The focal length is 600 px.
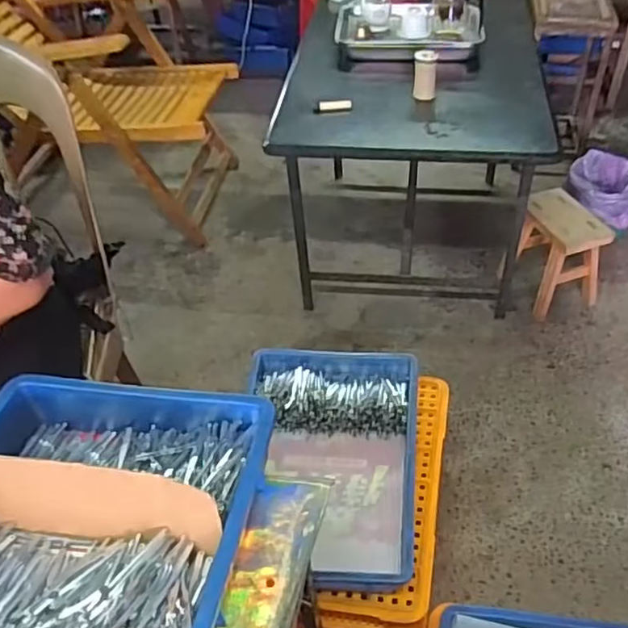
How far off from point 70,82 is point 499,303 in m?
1.141

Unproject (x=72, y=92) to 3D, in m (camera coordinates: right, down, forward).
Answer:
(-0.552, -0.491, 1.631)

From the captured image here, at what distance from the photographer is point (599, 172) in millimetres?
1641

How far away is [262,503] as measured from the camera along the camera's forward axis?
23.92 inches

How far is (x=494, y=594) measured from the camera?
0.991 m

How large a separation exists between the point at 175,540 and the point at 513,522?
2.566 ft

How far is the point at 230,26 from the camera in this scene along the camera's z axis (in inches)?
101.81

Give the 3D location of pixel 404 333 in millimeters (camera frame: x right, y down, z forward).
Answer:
(234, 61, 1510)

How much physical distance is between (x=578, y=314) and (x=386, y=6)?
85.1cm

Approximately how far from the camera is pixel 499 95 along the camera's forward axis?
1.290 metres

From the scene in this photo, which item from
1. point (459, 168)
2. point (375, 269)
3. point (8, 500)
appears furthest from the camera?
point (459, 168)

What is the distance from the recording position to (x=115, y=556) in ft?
1.793

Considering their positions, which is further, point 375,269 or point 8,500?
point 375,269

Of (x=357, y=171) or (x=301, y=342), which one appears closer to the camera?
(x=301, y=342)

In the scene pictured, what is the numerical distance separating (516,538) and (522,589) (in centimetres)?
10.5

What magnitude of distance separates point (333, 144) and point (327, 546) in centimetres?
76.0

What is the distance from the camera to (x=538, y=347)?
4.745 feet

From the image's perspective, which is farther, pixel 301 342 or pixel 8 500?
pixel 301 342

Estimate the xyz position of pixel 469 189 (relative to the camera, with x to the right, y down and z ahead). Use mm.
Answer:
(511, -378, 2009)

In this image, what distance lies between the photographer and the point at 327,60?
151.9 centimetres

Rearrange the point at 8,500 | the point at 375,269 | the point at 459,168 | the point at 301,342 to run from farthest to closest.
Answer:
1. the point at 459,168
2. the point at 375,269
3. the point at 301,342
4. the point at 8,500

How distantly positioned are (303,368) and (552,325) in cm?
76.4

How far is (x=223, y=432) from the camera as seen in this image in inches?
24.69
